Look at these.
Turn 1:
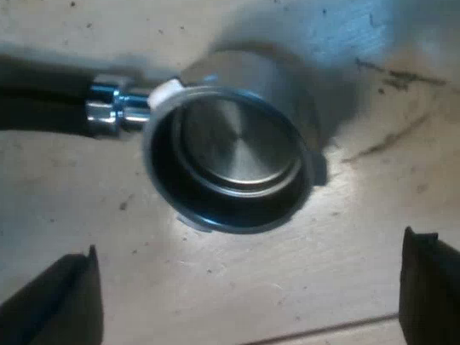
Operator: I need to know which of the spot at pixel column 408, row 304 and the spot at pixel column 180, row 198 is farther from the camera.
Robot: spot at pixel column 180, row 198
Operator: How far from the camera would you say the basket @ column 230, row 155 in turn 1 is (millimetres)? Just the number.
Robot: 191
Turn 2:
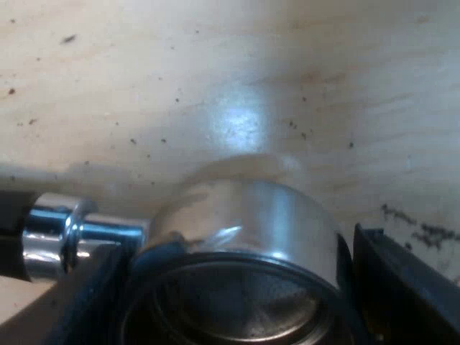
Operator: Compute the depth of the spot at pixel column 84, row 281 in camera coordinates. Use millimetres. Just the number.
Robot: 84
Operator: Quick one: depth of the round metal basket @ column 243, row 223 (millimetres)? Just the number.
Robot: 96
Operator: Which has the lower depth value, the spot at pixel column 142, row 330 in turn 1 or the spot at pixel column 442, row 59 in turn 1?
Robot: spot at pixel column 442, row 59 in turn 1
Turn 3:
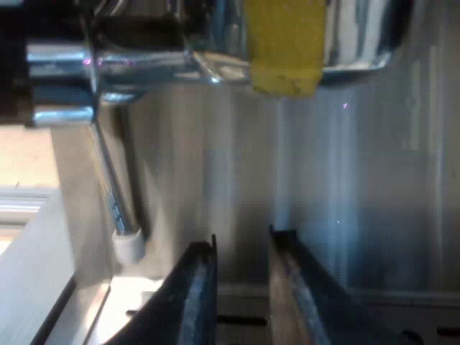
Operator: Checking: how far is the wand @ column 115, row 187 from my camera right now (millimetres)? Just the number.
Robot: 195
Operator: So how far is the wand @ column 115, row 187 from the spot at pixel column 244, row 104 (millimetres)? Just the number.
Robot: 69
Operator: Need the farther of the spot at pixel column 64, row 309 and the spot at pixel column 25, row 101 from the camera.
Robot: spot at pixel column 64, row 309
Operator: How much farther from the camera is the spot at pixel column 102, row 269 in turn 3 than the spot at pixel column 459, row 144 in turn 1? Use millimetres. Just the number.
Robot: 45
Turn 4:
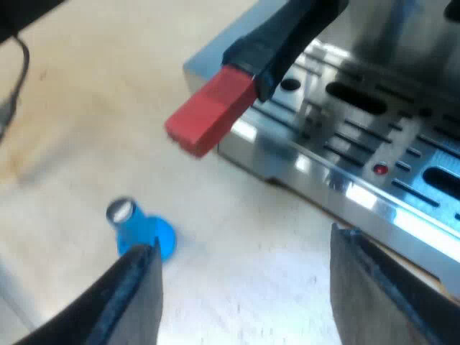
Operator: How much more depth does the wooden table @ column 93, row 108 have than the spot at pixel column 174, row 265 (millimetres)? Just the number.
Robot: 118
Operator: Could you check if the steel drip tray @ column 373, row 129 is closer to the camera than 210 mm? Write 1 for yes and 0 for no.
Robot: 0
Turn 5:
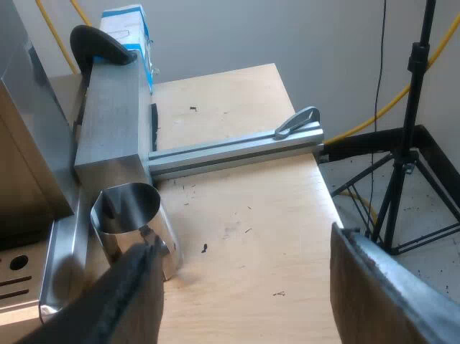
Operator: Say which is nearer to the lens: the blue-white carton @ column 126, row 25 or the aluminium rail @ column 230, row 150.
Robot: aluminium rail
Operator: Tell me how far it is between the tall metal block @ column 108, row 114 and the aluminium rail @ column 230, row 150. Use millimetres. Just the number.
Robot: 176
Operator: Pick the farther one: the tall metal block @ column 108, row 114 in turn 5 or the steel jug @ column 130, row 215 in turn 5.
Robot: tall metal block
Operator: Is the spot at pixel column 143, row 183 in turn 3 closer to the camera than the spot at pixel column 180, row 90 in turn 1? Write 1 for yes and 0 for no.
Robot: 0
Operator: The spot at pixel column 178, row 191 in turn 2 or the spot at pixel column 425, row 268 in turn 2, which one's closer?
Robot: spot at pixel column 425, row 268 in turn 2
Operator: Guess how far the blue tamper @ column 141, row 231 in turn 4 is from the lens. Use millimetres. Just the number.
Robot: 353
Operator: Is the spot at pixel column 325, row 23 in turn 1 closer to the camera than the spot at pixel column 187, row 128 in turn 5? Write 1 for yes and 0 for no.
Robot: 1
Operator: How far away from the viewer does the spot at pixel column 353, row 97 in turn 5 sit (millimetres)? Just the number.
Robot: 1479
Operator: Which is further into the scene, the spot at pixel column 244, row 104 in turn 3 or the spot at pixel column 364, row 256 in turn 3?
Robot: spot at pixel column 364, row 256 in turn 3
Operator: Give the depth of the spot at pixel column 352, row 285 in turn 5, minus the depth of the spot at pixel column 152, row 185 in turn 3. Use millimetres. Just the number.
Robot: -91
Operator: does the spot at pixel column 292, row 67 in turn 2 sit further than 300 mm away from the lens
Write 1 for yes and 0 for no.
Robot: 0
